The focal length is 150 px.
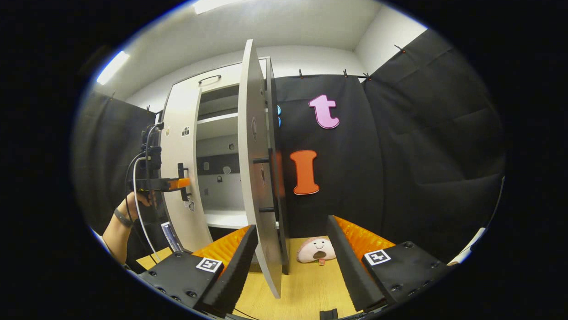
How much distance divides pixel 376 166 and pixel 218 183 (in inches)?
38.91

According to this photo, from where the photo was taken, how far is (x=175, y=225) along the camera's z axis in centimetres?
47.2

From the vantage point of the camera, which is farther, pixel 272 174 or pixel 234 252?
pixel 272 174

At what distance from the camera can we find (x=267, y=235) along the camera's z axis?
0.276m

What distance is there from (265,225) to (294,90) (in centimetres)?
98.5

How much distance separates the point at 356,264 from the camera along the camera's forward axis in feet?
0.190

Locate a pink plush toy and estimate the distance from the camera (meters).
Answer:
(317,249), 0.571 meters

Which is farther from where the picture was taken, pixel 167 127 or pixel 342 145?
pixel 342 145

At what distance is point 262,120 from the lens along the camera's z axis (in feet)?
1.234

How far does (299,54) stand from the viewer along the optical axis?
123.8 centimetres

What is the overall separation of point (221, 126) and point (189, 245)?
2.137ft

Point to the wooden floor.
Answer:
[305,287]

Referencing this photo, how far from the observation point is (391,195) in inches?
28.06

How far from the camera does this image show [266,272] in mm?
211

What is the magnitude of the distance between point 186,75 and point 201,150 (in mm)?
1648

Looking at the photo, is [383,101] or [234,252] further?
[383,101]

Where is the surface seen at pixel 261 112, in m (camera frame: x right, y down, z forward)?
(-0.062, -0.147, 0.381)

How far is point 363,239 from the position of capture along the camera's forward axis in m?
0.086

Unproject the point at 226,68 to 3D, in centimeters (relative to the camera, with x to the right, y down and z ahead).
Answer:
(-26.4, -47.0, 50.6)
